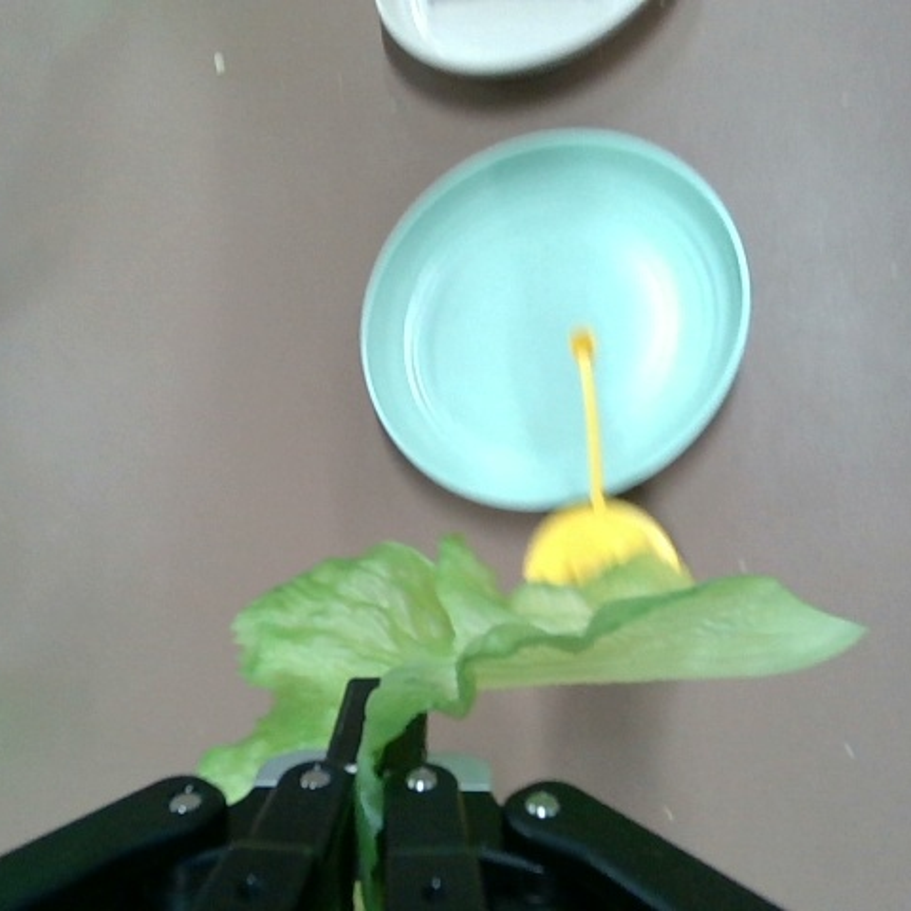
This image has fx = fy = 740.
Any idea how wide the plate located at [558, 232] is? 20.0 cm
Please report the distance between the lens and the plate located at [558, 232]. 39.9 cm
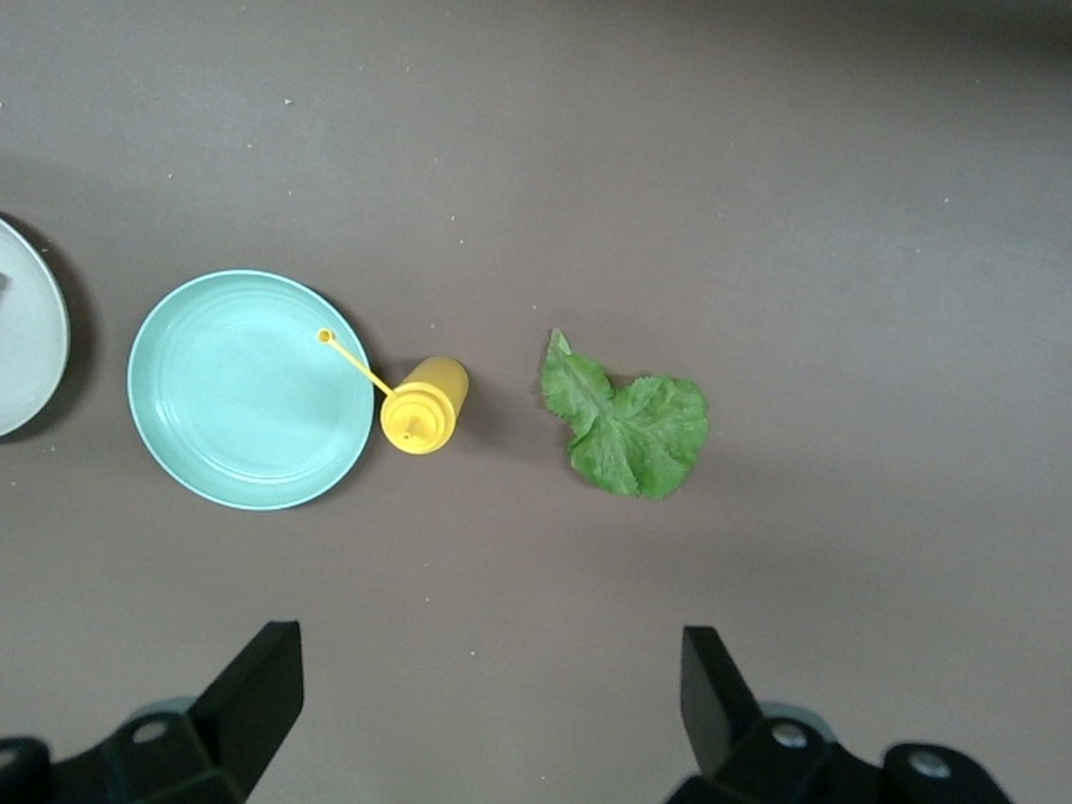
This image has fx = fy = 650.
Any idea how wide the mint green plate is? 19.8 cm
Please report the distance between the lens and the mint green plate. 54.7 cm
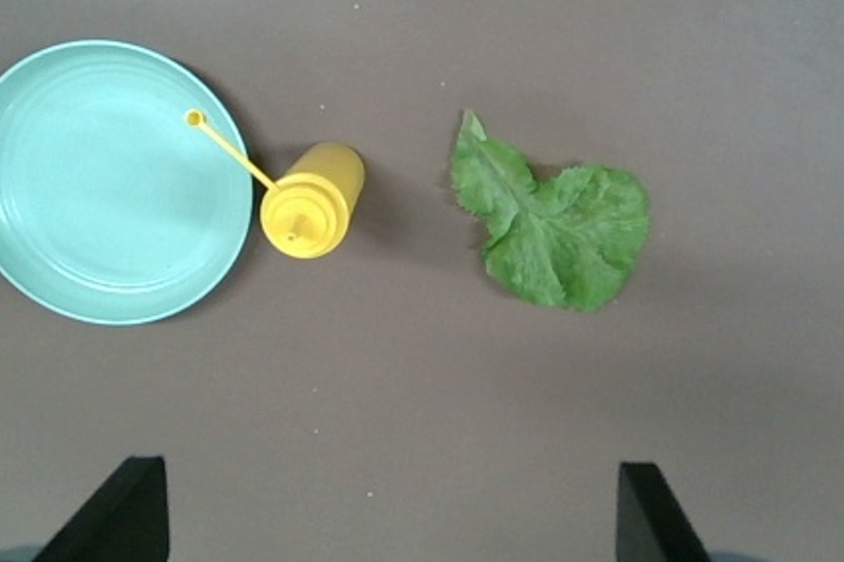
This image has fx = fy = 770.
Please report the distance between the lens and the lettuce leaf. 55.7 cm
